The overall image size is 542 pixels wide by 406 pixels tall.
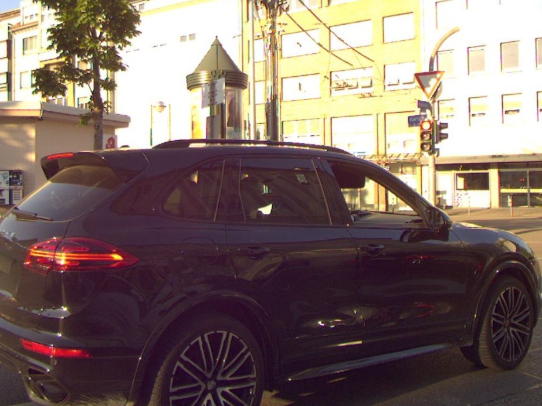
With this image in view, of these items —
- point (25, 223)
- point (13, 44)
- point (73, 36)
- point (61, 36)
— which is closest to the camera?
point (25, 223)

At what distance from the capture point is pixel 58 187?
10.7ft

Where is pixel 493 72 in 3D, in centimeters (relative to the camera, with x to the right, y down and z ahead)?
(1328, -765, 3709)

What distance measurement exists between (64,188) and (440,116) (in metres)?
37.8

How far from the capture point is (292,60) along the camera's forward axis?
42668mm

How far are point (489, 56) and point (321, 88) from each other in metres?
10.7

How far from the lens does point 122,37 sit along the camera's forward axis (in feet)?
35.5

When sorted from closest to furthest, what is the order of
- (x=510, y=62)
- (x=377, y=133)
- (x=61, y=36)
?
(x=61, y=36)
(x=377, y=133)
(x=510, y=62)

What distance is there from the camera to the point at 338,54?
135 ft

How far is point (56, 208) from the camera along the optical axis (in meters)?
3.00

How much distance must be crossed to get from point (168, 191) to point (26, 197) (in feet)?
2.83

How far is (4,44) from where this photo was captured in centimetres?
5620

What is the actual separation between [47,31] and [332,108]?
33244 mm

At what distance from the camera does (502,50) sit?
40.9 metres

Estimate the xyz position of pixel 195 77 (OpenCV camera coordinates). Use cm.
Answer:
(-203, -321, 1506)

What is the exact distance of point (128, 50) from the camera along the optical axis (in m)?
49.4

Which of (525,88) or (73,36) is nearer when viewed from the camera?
(73,36)

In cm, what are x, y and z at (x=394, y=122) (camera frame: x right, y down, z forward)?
(806, -522, 3999)

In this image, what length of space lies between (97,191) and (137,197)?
0.25 m

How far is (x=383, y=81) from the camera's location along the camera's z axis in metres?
40.2

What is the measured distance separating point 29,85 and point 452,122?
1274 inches

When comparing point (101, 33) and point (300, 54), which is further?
point (300, 54)
